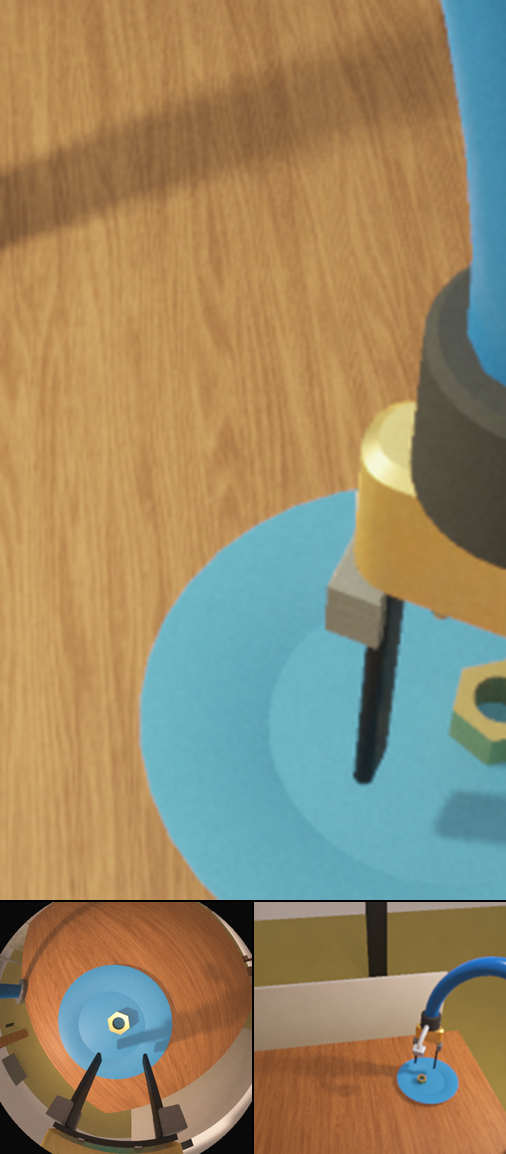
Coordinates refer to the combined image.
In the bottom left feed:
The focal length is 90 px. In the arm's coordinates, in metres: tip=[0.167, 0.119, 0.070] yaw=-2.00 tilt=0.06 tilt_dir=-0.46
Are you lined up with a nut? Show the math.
Nut: pixel (117, 1029)
Spot straight below the gripper: (123, 1050)
Offset right in the image ≈ -0.005 m
Offset up in the image ≈ 0.043 m
Image right, in the arm's axes = (cos(yaw), sin(yaw)) = (cos(-2.00), sin(-2.00)) = (-0.416, -0.909)
Image up, in the arm's axes = (-sin(yaw), cos(yaw)) = (0.909, -0.416)
Move = offset right × image right + offset up × image up = -0.005 × (-0.416, -0.909) + 0.043 × (0.909, -0.416) = (0.041, -0.013) m
New position = tip + move = (0.167, 0.119) + (0.041, -0.013) = (0.208, 0.106) m
Length of the move = √(0.041² + (-0.013)²) = 0.043 m
Lined up (within 0.02 m)? 0.043 ≥ 0.02, so no
